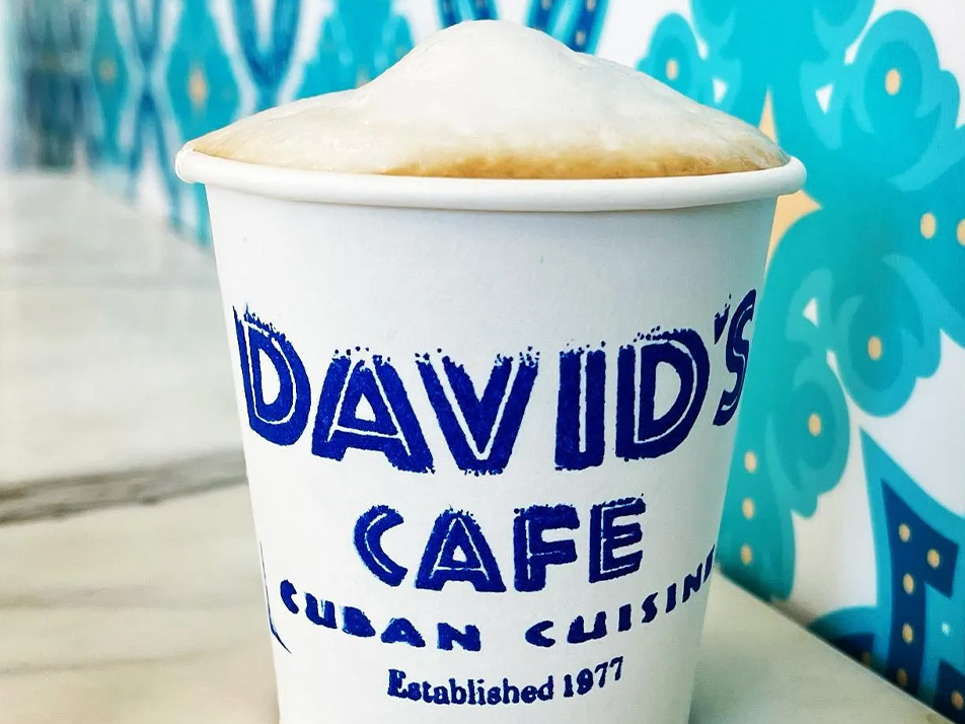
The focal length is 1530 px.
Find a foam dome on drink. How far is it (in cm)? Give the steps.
Position in the image: (498, 117)
Endpoints: (191, 144), (787, 157)
Span in the image = sqrt((787 - 191)^2 + (157 - 144)^2) = 596 px
Real span: about 7.8 cm
Distance = focal length * real span / span in the image = 1530 * 7.8 / 596 = 20.0 cm
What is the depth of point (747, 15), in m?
0.27
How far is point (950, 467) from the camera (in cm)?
24.2
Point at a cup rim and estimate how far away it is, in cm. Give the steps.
Position in the image: (488, 188)
Endpoints: (175, 169), (799, 188)
Span in the image = sqrt((799 - 175)^2 + (188 - 169)^2) = 624 px
Real span: about 7.8 cm
Distance = focal length * real span / span in the image = 1530 * 7.8 / 624 = 19.1 cm
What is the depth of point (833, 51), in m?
0.25
